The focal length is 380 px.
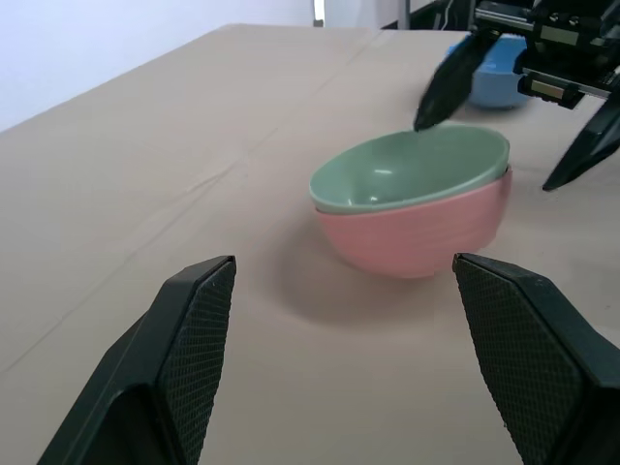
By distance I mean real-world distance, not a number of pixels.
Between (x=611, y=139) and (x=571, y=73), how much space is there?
55 millimetres

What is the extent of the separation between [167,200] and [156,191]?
25 millimetres

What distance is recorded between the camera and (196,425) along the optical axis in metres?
0.069

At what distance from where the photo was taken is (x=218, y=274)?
87 mm

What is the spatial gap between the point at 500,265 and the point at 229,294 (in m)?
0.064

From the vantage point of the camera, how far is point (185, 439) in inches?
2.54

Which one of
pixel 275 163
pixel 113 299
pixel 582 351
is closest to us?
pixel 582 351

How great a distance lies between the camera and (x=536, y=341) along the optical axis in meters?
0.067

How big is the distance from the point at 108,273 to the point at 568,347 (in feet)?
1.071

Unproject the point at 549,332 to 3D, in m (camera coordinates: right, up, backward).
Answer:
(0.041, -0.017, -0.064)

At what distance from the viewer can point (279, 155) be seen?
423 millimetres

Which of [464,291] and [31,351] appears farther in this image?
[31,351]

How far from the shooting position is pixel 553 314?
67 mm

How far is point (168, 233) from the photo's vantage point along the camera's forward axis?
1.121ft

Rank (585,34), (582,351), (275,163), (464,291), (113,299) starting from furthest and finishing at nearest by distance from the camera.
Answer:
(275,163) → (113,299) → (585,34) → (464,291) → (582,351)

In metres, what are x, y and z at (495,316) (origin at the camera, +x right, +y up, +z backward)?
(0.039, -0.018, -0.081)

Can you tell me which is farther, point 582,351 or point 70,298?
point 70,298

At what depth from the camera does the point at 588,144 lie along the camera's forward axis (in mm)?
198

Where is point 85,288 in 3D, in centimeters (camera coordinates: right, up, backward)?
(-18.0, -4.3, -30.4)

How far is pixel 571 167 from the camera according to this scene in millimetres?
206

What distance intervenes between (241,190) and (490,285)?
12.64 inches

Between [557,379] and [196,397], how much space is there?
62 mm

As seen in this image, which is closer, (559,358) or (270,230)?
(559,358)
